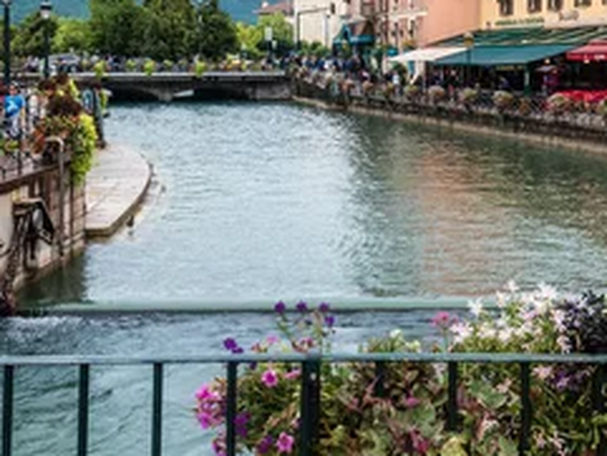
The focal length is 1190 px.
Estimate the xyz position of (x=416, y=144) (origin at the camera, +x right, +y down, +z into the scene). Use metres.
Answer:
(4.50, -3.29, 46.91)

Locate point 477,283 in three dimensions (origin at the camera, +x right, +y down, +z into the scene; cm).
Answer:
(276, 89, 1879)

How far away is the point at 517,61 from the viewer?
5373cm

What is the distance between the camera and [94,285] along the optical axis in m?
19.5

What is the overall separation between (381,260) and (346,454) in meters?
17.4

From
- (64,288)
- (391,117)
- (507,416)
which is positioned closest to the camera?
(507,416)

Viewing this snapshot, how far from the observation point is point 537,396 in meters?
3.88

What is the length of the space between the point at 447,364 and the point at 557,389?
0.37m

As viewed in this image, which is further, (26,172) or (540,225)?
(540,225)

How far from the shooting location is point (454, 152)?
4303cm

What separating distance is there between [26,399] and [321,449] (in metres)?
9.86

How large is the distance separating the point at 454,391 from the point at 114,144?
143ft

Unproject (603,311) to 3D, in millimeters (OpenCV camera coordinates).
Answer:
(1016, 285, 3969)

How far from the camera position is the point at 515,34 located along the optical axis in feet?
210

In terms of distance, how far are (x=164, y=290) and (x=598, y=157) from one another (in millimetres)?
24116

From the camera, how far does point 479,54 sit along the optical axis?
59.8 meters

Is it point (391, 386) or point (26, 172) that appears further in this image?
point (26, 172)

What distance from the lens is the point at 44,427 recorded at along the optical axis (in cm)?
1240

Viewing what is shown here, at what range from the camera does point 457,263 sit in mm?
20546

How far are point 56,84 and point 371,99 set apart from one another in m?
41.2

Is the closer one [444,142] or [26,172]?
[26,172]

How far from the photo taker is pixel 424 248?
22284 millimetres

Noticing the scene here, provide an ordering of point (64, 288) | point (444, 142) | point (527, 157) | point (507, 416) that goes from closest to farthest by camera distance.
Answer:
point (507, 416)
point (64, 288)
point (527, 157)
point (444, 142)
